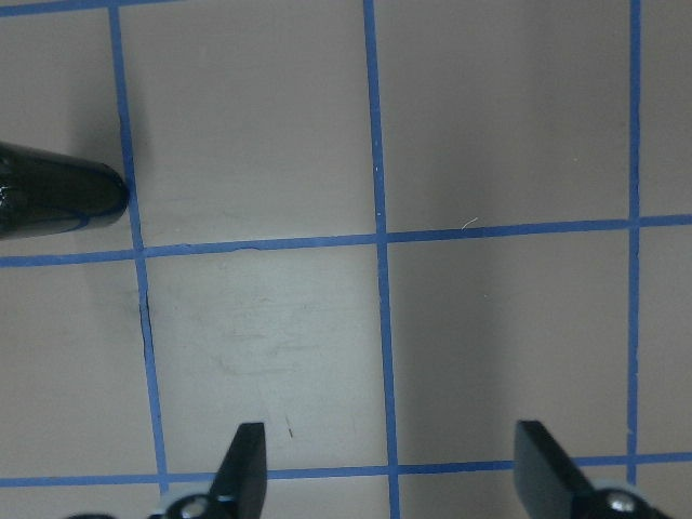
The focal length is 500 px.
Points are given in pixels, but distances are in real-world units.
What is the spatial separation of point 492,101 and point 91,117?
1.263ft

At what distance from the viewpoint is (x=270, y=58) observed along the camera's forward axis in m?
0.471

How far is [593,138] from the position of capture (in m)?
0.469

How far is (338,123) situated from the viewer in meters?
0.476

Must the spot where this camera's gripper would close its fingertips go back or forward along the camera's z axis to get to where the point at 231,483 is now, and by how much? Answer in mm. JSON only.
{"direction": "back", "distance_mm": 44}

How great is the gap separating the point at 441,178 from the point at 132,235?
30.9 centimetres

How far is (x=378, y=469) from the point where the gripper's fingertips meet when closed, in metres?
0.388

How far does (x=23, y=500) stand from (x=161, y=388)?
203 millimetres

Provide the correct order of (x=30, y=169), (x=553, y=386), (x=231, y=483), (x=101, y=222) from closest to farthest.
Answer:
(x=231, y=483)
(x=30, y=169)
(x=101, y=222)
(x=553, y=386)

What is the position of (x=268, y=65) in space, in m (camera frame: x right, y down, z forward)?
(-0.078, -0.182, 0.472)

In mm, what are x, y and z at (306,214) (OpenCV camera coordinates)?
(-43, -43, 487)

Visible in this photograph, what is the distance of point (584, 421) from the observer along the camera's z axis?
19.70 inches

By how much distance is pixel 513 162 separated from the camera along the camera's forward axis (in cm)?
47.4

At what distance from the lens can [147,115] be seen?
18.97 inches

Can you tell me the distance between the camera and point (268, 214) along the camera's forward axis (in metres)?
0.488

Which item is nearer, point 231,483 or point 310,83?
point 231,483

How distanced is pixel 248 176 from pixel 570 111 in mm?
311

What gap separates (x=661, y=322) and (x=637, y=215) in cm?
10.8

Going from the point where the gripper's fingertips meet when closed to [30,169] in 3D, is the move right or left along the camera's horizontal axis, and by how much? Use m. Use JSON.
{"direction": "left", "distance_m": 0.240}

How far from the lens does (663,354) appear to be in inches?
19.29

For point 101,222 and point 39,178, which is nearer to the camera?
point 39,178

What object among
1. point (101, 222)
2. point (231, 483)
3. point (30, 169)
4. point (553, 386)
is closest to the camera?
point (231, 483)

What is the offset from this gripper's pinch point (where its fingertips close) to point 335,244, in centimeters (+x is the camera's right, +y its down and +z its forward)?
(-2.7, -7.2, 32.9)

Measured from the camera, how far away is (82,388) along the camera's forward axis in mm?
515

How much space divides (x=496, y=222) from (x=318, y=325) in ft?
0.661

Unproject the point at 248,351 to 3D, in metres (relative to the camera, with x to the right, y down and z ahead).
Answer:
(-0.104, 0.094, 0.505)

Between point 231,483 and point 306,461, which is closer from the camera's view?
point 231,483
